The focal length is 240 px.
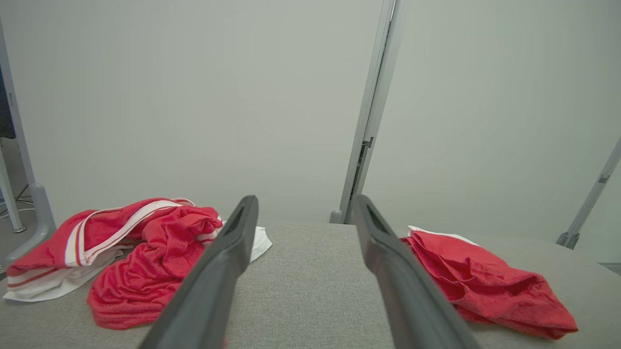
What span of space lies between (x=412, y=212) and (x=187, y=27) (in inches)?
34.24

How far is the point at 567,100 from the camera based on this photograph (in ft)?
2.423

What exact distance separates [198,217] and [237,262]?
0.211m

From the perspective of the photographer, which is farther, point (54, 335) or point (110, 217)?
point (110, 217)

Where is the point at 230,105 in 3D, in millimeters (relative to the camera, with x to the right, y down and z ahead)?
(-222, -225, 656)

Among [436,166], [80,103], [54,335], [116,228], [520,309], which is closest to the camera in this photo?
[54,335]

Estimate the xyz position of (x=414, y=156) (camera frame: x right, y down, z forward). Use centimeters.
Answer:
(33.5, -9.6, 76.7)

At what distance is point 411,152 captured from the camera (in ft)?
2.497

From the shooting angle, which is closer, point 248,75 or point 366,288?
point 366,288

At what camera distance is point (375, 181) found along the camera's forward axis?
0.788 meters

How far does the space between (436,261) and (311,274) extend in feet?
0.526

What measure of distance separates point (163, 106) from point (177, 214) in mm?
495

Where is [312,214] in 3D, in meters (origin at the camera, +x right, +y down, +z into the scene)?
(0.005, 0.094, 0.809)

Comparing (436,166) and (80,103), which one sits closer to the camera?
(80,103)

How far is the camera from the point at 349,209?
32.36 inches

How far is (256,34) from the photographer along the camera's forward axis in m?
0.600

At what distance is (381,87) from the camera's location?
0.681m

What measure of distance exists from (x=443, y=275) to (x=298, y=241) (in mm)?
212

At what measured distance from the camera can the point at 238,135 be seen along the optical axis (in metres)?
0.689

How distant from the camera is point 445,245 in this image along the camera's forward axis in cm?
33.8

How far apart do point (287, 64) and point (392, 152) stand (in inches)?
16.09

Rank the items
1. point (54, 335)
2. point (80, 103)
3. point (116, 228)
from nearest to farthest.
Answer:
point (54, 335), point (116, 228), point (80, 103)

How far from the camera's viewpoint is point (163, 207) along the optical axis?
0.307m
